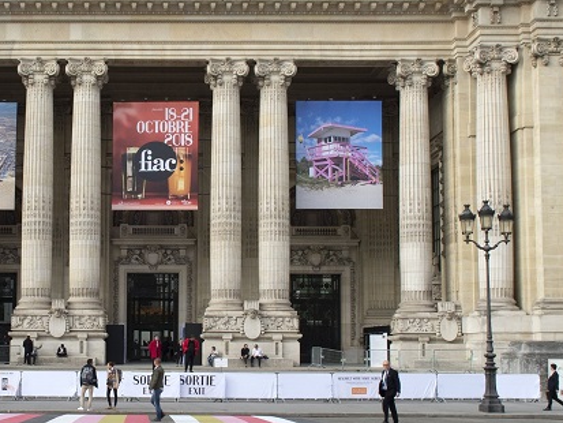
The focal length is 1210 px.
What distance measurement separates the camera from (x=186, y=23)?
4652 centimetres

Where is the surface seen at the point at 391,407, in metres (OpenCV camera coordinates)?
(2.33, 4.19, 26.63)

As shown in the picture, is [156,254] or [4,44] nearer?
[4,44]

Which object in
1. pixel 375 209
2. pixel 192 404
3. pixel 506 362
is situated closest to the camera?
pixel 192 404

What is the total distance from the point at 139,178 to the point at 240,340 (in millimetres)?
7047

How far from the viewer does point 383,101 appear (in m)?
55.2

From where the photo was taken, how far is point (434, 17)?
47.4 metres

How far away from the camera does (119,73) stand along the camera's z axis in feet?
168

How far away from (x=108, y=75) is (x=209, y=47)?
4.92m

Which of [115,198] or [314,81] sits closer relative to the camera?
[115,198]

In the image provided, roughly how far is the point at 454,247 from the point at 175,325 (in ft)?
44.9

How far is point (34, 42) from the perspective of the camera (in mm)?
45923

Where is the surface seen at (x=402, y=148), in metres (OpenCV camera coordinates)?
(4.60, -2.44, 47.34)

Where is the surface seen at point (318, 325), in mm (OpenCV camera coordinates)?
(1585, 5049, 54563)

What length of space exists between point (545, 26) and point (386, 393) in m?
22.7

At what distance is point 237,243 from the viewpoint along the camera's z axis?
152 ft

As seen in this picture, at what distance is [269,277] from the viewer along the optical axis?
46.0 m

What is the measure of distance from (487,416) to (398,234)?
21137mm

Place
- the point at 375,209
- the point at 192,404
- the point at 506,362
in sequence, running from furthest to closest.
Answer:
the point at 375,209 → the point at 506,362 → the point at 192,404

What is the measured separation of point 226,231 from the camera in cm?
4607

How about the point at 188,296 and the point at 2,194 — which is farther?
the point at 188,296

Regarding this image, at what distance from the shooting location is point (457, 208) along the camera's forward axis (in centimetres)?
4666

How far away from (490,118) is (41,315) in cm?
1796
